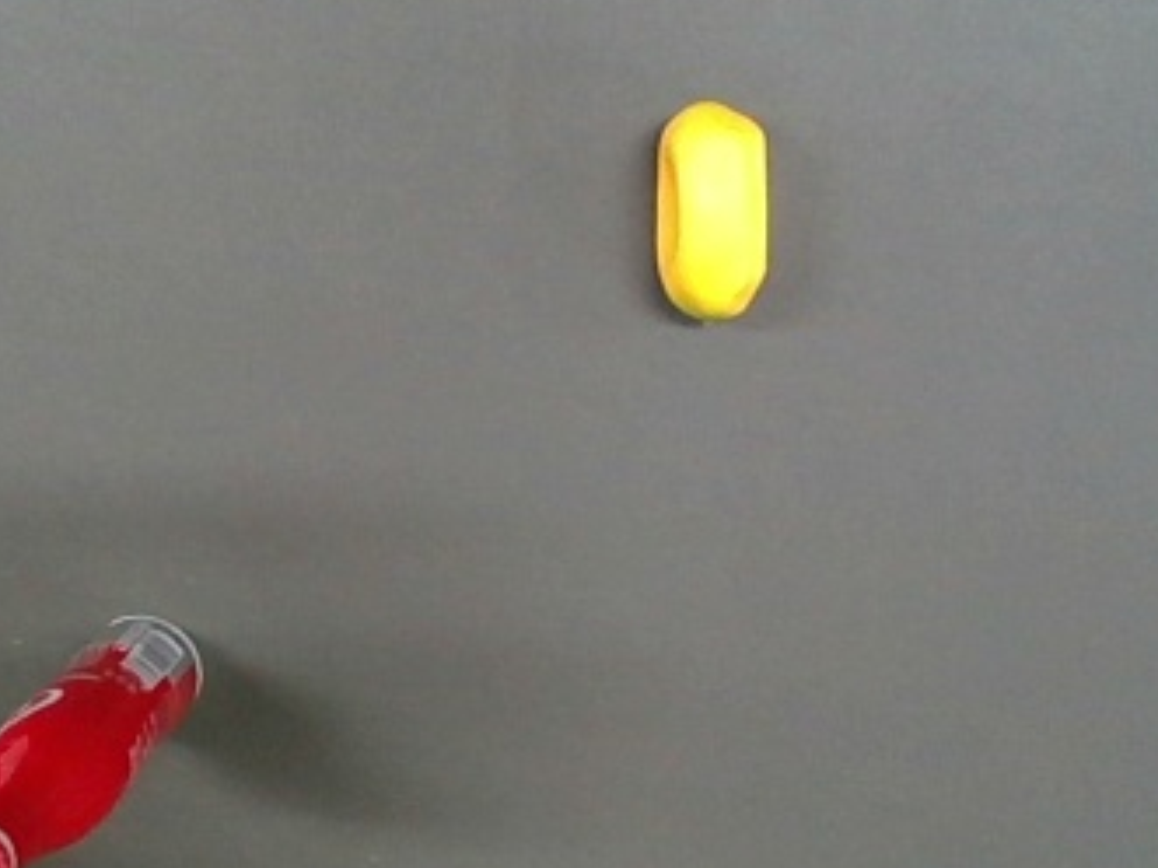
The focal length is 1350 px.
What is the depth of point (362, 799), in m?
0.616
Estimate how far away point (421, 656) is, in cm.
59.8
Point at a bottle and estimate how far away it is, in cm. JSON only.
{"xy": [61, 764], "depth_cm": 48.6}
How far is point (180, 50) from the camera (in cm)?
54.0
